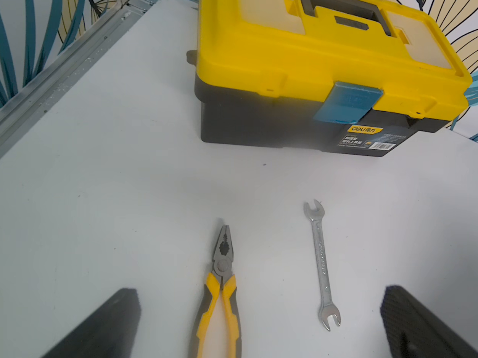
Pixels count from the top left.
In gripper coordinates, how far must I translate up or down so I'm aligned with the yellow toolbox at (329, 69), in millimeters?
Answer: It's 37 mm up.
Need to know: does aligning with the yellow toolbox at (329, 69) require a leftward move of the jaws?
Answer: no
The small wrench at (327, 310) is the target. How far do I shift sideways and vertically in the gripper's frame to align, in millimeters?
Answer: Go 81 mm to the right and 212 mm down.
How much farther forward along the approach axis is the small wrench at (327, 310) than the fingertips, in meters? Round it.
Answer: I'd say 0.13 m.
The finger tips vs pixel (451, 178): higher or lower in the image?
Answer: In the image, the finger tips appear lower than pixel (451, 178).
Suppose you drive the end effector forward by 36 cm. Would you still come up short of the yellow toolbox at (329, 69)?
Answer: no
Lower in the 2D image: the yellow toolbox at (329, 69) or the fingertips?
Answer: The fingertips are lower in the 2D image.
